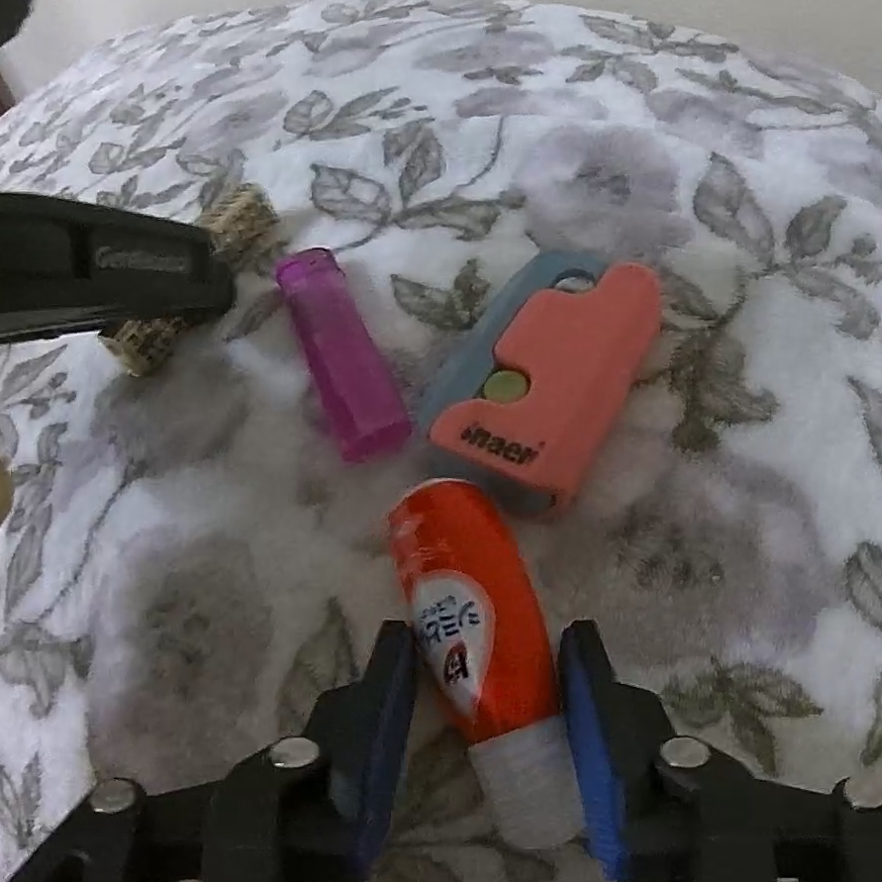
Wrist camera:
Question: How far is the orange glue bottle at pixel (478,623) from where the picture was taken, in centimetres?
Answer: 10.9 cm

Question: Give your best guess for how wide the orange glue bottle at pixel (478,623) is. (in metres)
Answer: 0.022 m

